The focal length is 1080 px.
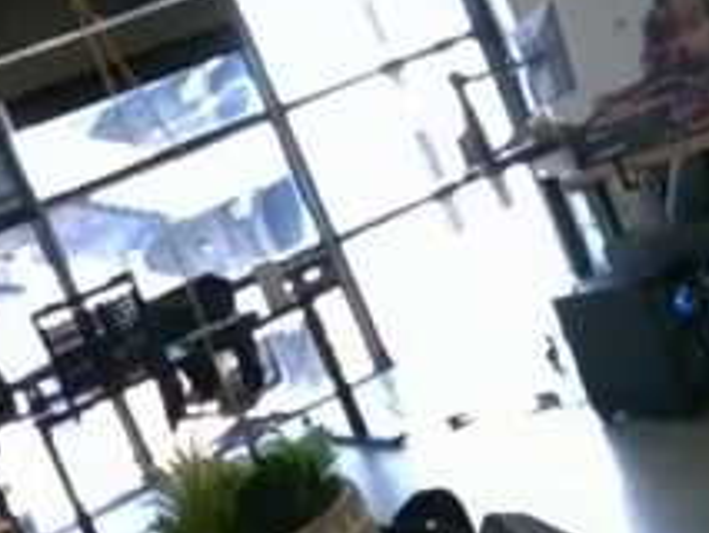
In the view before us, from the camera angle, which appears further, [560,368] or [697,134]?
[560,368]

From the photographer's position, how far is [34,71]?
16.062 ft

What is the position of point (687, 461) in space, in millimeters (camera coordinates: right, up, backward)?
(1005, -608, -3526)

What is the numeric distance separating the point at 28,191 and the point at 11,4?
33.96 inches

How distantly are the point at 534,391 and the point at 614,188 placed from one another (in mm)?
1025

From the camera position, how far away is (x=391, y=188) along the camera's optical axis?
541.8cm

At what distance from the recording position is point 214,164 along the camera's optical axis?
5.134 m

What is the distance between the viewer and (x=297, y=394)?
5.043 meters

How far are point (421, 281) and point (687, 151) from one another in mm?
1812

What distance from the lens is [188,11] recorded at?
521.6 cm

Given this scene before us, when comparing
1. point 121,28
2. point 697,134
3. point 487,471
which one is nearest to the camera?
point 697,134

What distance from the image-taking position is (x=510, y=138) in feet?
17.553

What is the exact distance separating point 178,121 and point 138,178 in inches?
13.12

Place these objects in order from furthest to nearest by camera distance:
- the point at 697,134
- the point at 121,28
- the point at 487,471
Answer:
the point at 121,28, the point at 487,471, the point at 697,134

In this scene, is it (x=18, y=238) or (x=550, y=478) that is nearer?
(x=550, y=478)

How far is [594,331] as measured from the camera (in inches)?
162.04

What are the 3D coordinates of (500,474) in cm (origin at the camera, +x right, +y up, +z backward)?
(52.2, -76.6, -408.3)

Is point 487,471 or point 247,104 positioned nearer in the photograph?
point 487,471

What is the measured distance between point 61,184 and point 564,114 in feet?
7.289

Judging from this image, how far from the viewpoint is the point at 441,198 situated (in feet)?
17.963

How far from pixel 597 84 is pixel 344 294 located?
4.652 ft

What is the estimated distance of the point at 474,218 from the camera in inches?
217.47

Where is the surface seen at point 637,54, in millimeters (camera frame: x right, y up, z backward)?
(1154, 872, -4994)
